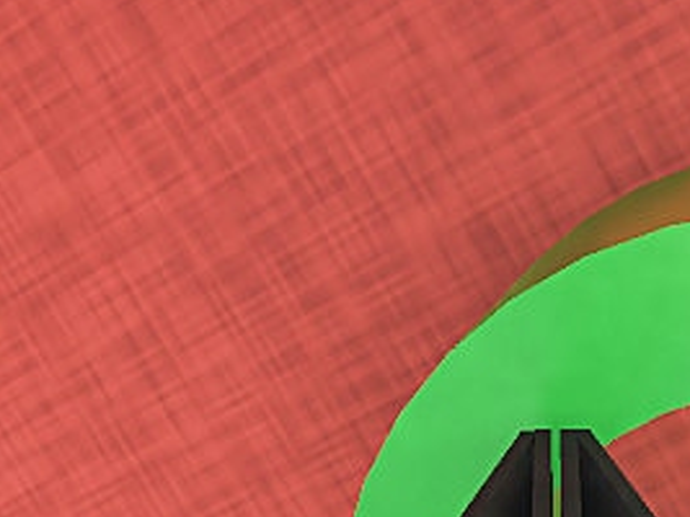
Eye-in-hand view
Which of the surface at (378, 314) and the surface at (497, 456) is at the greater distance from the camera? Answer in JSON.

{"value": "surface at (378, 314)"}

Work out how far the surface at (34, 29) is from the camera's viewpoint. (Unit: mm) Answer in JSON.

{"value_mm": 210}

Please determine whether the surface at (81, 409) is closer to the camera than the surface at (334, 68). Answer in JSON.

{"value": false}

